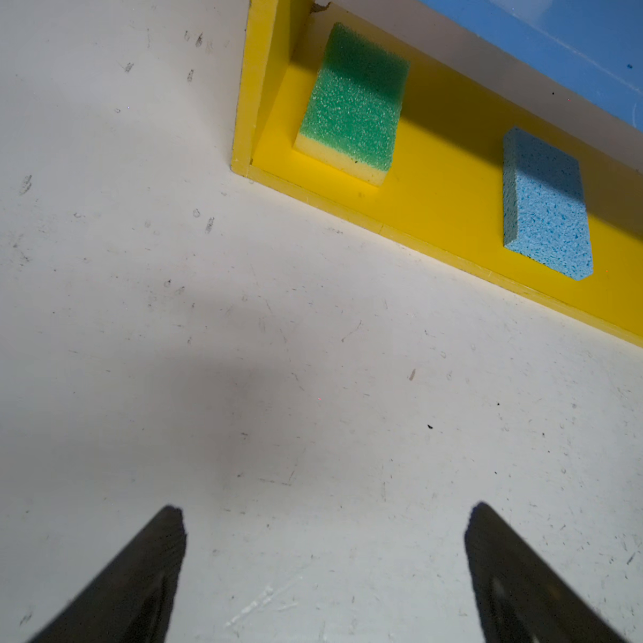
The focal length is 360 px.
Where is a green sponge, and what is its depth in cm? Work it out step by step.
Location: (348, 128)
Endpoints: (313, 90), (398, 117)
Apparent size = sqrt((398 - 313)**2 + (117 - 90)**2) = 89 px
Actual size ~ 6.5 cm
Depth = focal length * actual size / apparent size = 360 * 6.5 / 89 = 26.3 cm
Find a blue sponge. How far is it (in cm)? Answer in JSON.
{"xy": [545, 208], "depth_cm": 30.0}
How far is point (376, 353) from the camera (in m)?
0.23
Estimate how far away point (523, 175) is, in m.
0.30
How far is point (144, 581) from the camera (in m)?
0.07
